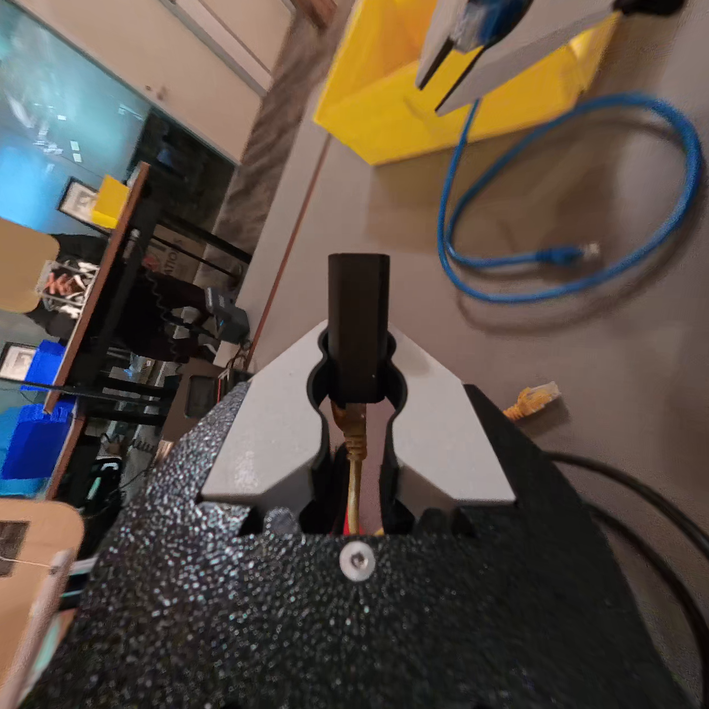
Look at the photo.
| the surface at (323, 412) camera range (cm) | 37.3 |
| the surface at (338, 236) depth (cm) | 46.4 |
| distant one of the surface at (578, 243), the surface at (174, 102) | surface at (174, 102) |
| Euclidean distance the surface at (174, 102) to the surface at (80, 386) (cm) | 342.6 |
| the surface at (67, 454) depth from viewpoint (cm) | 135.6 |
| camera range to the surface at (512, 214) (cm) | 27.1 |
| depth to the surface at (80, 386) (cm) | 137.3 |
